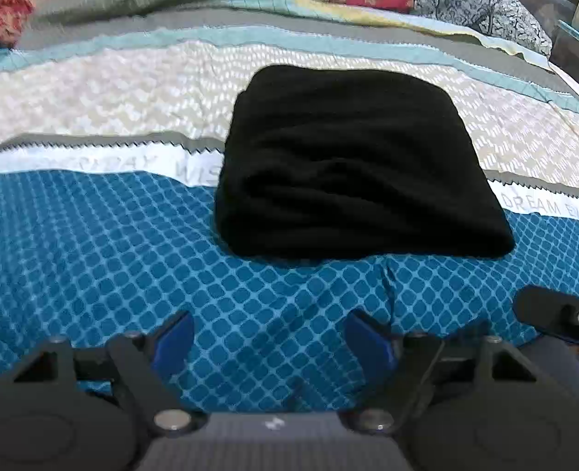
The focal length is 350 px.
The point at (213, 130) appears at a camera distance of twelve inches.
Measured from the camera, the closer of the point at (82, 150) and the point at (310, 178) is the point at (310, 178).
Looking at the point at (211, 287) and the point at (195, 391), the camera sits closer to the point at (195, 391).
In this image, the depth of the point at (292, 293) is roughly eight inches.
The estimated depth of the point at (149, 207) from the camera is nine inches.
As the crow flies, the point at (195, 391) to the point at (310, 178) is five inches.
